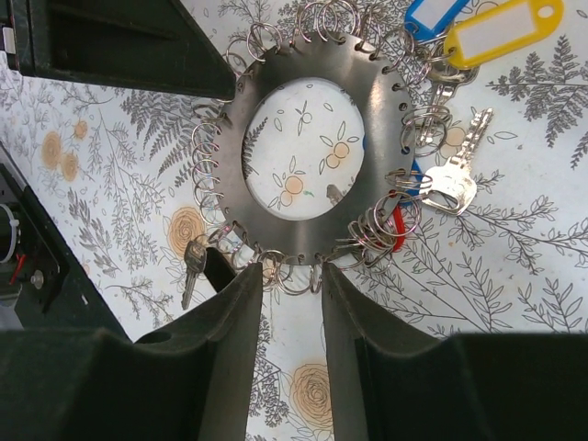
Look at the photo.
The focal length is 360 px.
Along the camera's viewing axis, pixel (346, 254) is 20.6 centimeters out.
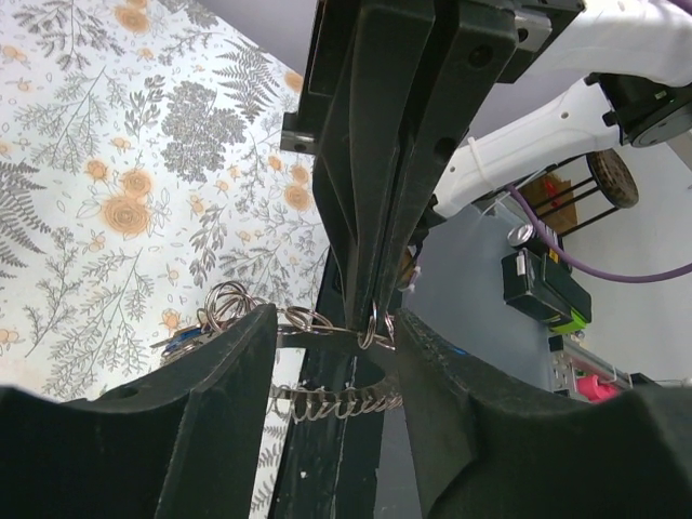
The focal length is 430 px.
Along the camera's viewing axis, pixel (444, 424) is 7.9 centimeters out.
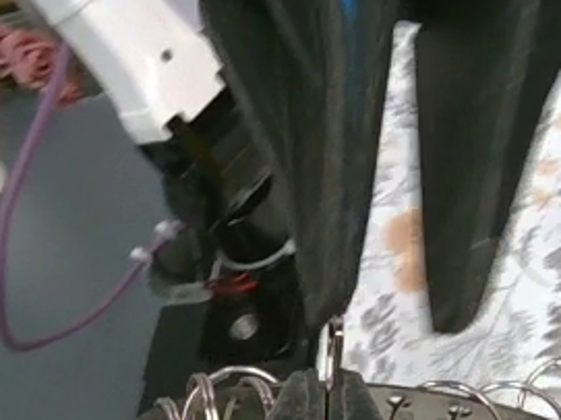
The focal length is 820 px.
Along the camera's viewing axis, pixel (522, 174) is 13.1 centimeters out.
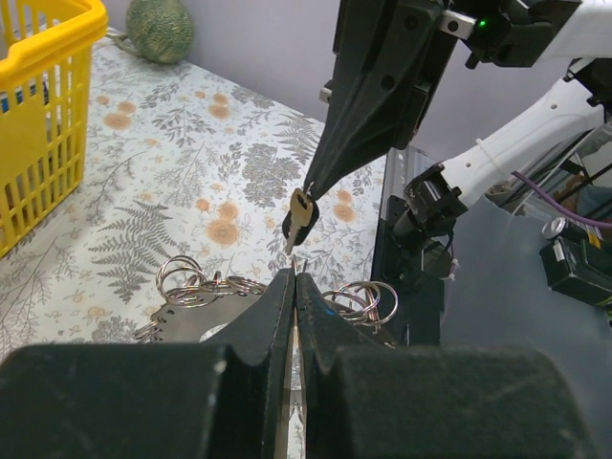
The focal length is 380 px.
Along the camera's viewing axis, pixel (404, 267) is 61.5 centimeters out.
